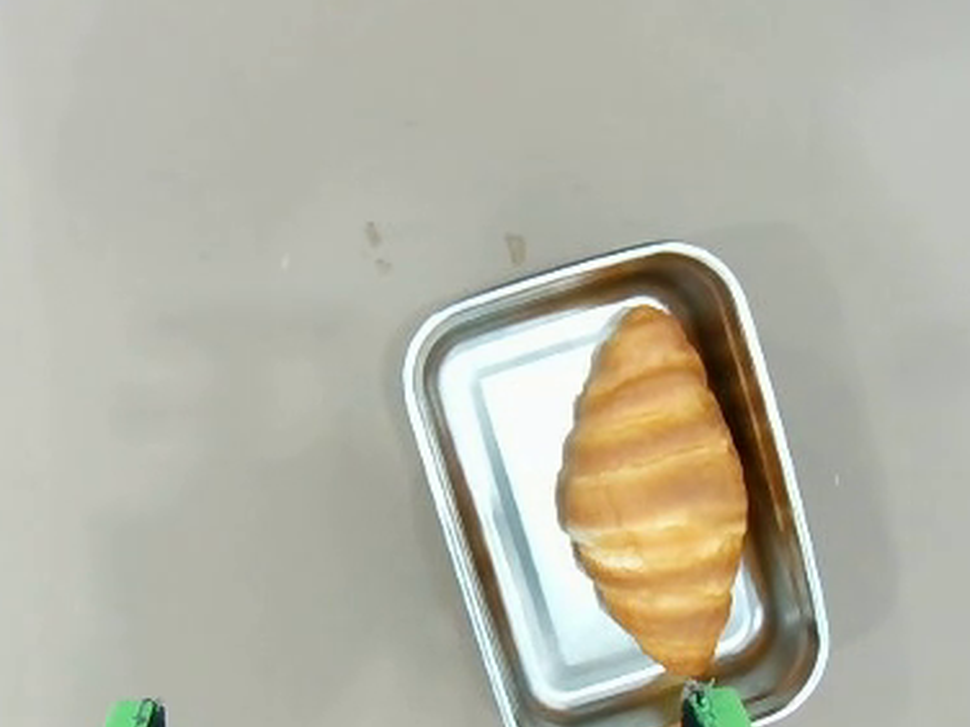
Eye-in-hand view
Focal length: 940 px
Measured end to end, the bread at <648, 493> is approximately 11.5 cm.
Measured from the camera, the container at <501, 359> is 36.8 cm away.
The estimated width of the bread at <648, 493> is 7.2 cm.
